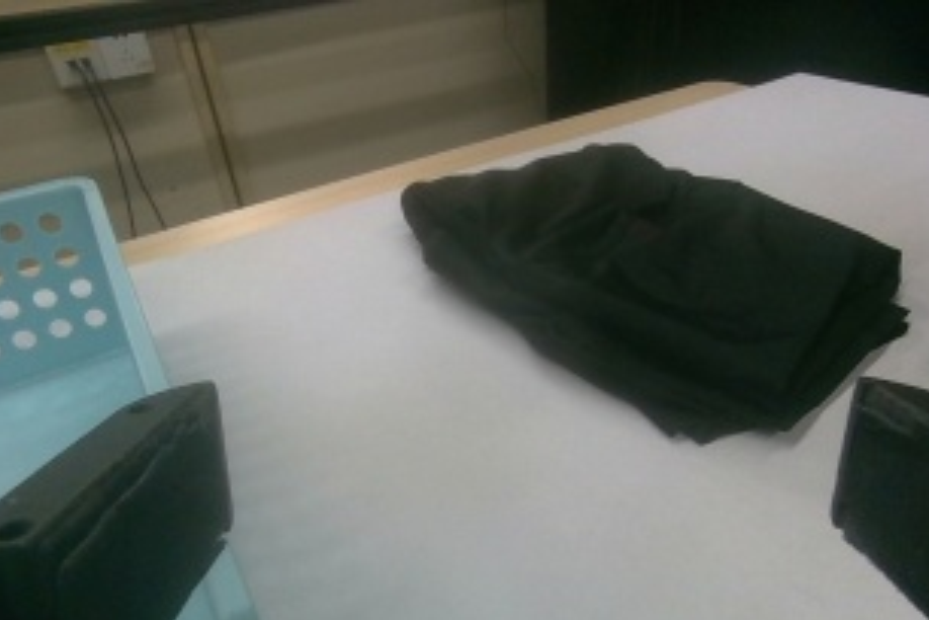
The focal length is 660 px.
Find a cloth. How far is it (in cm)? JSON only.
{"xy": [672, 299], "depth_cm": 27.9}
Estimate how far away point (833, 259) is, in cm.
29.8
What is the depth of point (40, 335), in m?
0.29
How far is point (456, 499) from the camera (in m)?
0.23
